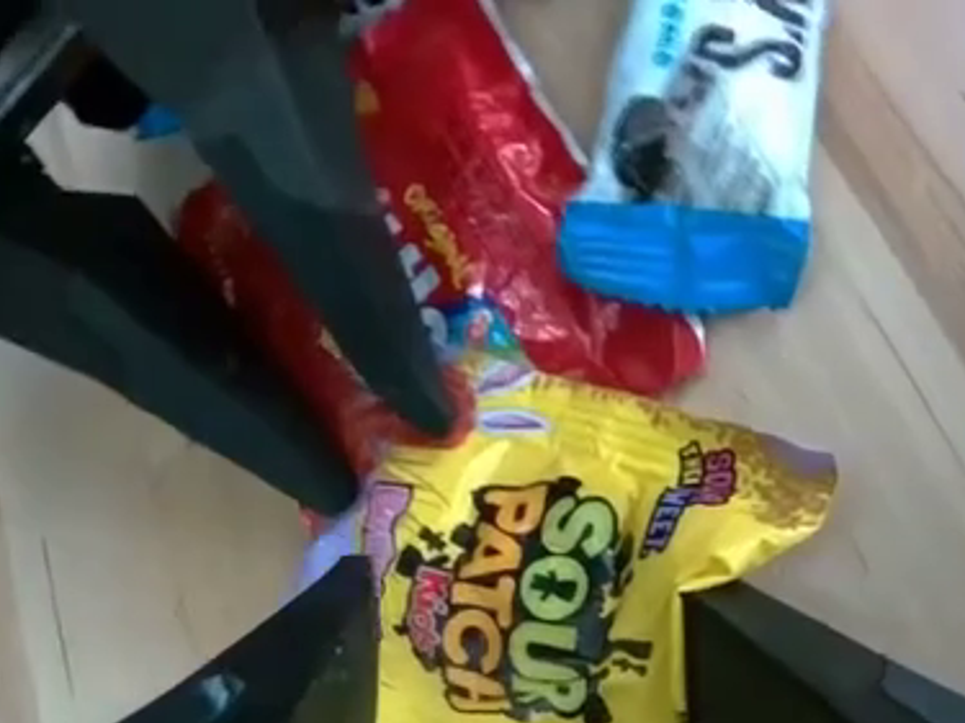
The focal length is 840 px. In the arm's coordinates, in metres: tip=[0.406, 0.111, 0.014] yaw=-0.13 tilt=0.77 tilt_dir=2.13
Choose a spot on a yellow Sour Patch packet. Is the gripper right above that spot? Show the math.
Yellow Sour Patch packet: at (528, 605)
Going straight down, the gripper lands at: (550, 601)
Error right in the picture ≈ -0.003 m
Error up in the picture ≈ 0.000 m
Picture right, in the arm's axes = (cos(yaw), sin(yaw)) = (cos(-0.13), sin(-0.13)) = (0.992, -0.130)
Picture up, in the arm's axes = (-sin(yaw), cos(yaw)) = (0.130, 0.992)
Move = error right × picture right + error up × picture up = -0.003 × (0.992, -0.130) + 0.000 × (0.130, 0.992) = (-0.003, 0.000) m
Target = tip + move = (0.406, 0.111) + (-0.003, 0.000) = (0.403, 0.111) m
Distance to move = √((-0.003)² + 0.000²) = 0.003 m
Lined up (within 0.02 m)? 0.003 < 0.02, so yes
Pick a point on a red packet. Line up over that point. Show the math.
Red packet: at (477, 235)
Going straight down, the gripper lands at: (550, 601)
Error right in the picture ≈ -0.011 m
Error up in the picture ≈ 0.057 m
Picture right, in the arm's axes = (cos(yaw), sin(yaw)) = (cos(-0.13), sin(-0.13)) = (0.992, -0.130)
Picture up, in the arm's axes = (-sin(yaw), cos(yaw)) = (0.130, 0.992)
Move = error right × picture right + error up × picture up = -0.011 × (0.992, -0.130) + 0.057 × (0.130, 0.992) = (-0.004, 0.058) m
Target = tip + move = (0.406, 0.111) + (-0.004, 0.058) = (0.402, 0.169) m
Distance to move = √((-0.004)² + 0.058²) = 0.058 m
Lined up before the move (within 0.02 m)? 0.058 ≥ 0.02, so no
